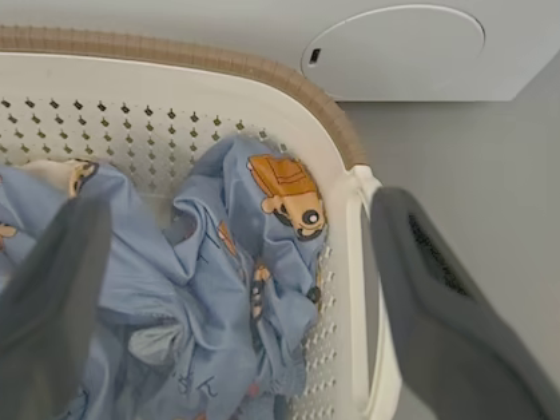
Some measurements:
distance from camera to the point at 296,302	13.0 inches.
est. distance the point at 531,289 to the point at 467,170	3.3 inches.
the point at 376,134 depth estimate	18.1 inches.
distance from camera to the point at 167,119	13.6 inches.
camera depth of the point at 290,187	12.9 inches.
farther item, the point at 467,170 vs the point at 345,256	The point at 467,170.
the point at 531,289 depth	17.2 inches.
